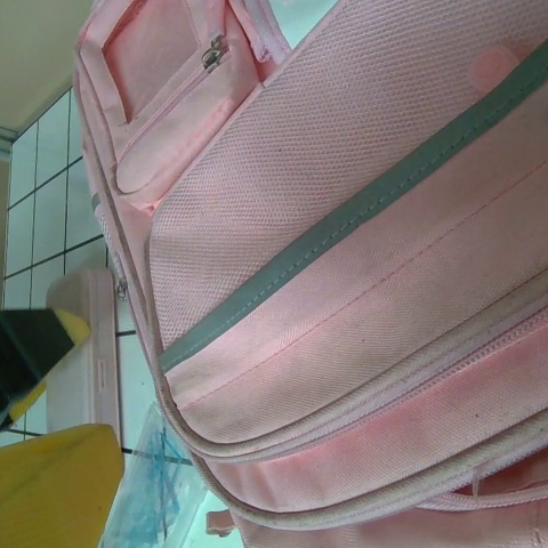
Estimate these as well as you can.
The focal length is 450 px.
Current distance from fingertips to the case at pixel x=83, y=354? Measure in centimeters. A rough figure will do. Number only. 37
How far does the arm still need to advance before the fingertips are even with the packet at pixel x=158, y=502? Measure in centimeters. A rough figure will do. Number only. 17
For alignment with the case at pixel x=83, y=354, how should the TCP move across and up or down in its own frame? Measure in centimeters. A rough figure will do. left by 22, down by 16
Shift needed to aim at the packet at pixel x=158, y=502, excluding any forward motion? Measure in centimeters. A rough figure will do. left by 14, down by 24
